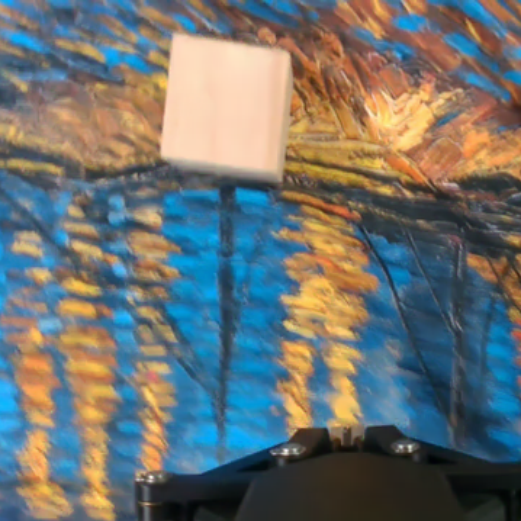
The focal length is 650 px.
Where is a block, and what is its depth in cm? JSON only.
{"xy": [228, 86], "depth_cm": 33.2}
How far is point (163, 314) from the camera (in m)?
0.392
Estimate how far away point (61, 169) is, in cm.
38.4
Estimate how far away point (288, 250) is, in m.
0.395
